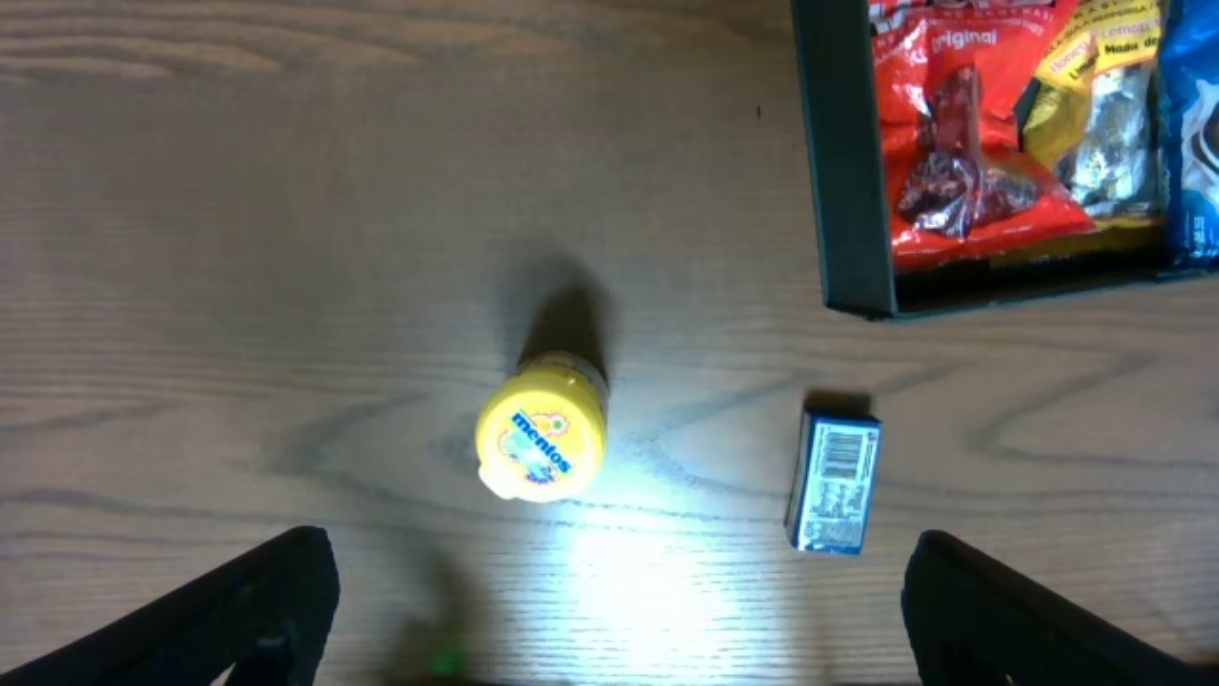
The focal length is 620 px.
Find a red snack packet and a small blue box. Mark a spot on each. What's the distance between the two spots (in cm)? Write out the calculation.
Red snack packet: at (979, 202), depth ≈ 28.3 cm
Small blue box: at (840, 439), depth ≈ 33.1 cm
Difference across the image ≈ 12.5 cm
Depth difference = 33.1 - 28.3 = 4.8 cm
Total distance = √(difference across the image² + depth difference²) = √(12.5² + 4.8²) = 13.4 cm
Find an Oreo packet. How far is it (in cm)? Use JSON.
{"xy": [1191, 29], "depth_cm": 25.6}
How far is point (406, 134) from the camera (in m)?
0.333
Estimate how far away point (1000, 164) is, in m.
0.287
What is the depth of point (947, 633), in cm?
8.1
